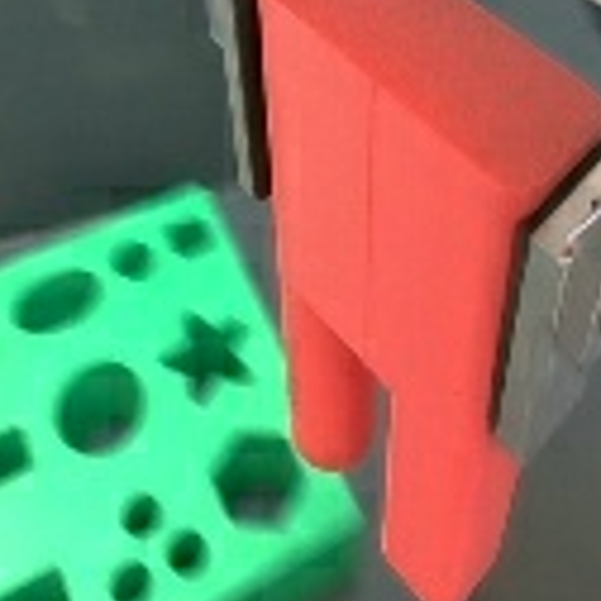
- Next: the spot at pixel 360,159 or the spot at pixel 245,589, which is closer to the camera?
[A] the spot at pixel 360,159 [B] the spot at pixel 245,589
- A
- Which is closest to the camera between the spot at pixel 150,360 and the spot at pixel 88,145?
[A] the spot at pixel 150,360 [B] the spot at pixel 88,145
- A
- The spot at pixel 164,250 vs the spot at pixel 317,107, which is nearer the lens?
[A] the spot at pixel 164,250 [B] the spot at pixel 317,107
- B
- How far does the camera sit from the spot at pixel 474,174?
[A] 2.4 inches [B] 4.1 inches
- B
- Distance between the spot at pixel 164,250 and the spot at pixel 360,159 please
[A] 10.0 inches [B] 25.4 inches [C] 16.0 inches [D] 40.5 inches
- C
